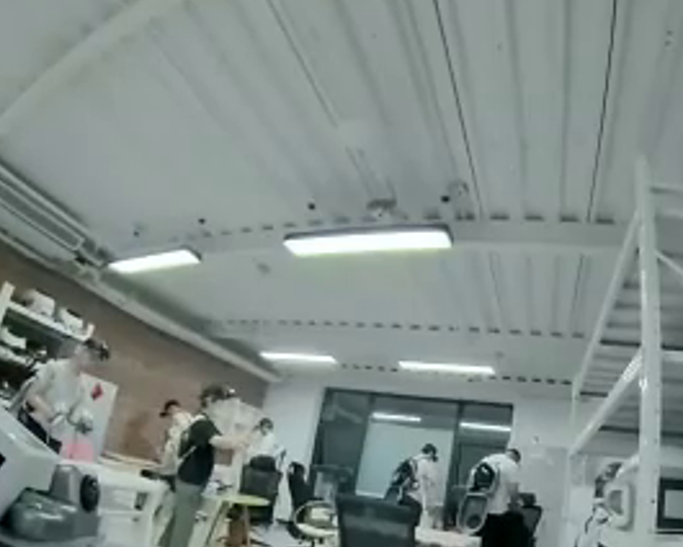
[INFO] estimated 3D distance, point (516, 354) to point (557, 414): 0.97 metres
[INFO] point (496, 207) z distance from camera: 2.53 metres
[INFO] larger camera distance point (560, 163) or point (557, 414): point (557, 414)
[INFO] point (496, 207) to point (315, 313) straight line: 2.99 metres
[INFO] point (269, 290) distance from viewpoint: 4.76 metres
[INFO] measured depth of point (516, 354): 4.30 metres
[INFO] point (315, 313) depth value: 5.03 metres
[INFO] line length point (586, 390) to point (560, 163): 1.47 metres
